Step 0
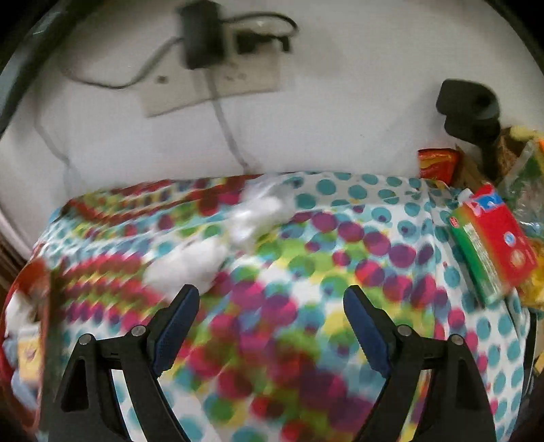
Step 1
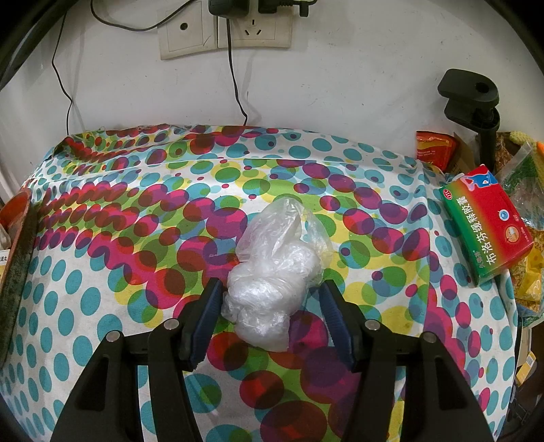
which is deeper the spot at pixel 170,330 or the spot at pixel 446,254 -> The spot at pixel 446,254
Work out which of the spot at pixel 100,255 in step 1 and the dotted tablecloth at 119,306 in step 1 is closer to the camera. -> The dotted tablecloth at 119,306 in step 1
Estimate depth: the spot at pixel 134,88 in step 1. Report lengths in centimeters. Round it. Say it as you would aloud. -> Twenty-one centimetres
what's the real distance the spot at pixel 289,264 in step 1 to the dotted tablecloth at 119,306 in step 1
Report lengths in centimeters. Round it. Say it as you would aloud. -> Twelve centimetres
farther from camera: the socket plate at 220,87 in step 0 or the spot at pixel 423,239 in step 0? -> The socket plate at 220,87 in step 0
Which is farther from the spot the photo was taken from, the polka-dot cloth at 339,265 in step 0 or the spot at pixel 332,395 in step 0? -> The polka-dot cloth at 339,265 in step 0
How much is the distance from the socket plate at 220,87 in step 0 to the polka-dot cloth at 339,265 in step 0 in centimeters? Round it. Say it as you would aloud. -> Twenty-two centimetres
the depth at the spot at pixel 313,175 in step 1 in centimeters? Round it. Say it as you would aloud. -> Twenty centimetres
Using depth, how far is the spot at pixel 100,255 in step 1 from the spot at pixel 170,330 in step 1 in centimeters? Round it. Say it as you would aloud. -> Thirteen centimetres
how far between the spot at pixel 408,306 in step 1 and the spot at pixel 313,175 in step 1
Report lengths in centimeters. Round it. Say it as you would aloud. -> Fifteen centimetres
